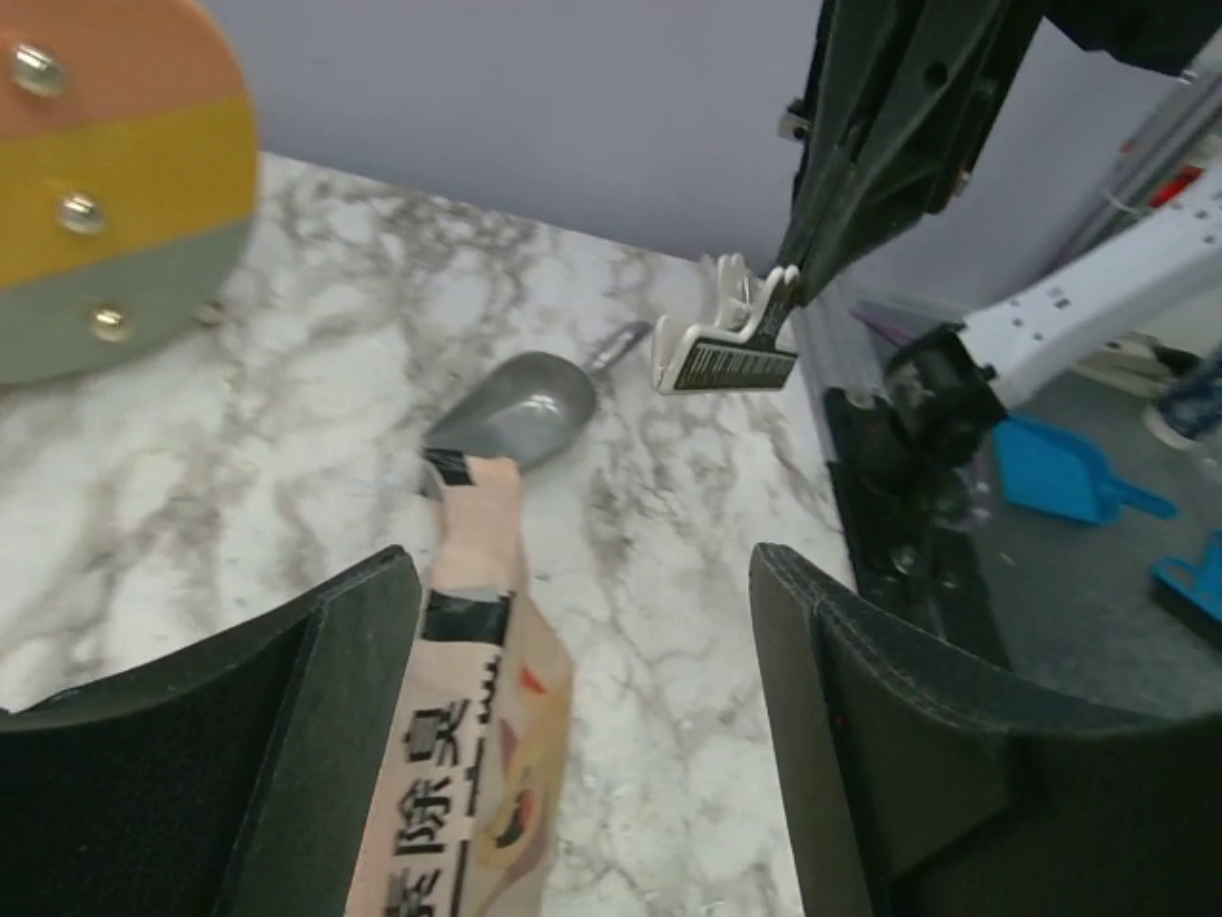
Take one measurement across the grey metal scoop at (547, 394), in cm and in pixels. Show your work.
Actual span: about 7.5 cm
Endpoints: (514, 357), (580, 431)
Span in the image = sqrt((580 - 514)^2 + (431 - 357)^2) = 99 px
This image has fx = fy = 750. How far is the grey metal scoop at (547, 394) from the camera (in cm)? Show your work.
Distance = focal length * actual span / span in the image = 750 * 7.5 / 99 = 56.8 cm
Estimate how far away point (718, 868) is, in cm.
42.2
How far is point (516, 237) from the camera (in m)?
0.713
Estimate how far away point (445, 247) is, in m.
0.673
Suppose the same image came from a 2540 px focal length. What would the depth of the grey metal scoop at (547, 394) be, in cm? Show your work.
Distance = focal length * actual span / span in the image = 2540 * 7.5 / 99 = 192.4 cm
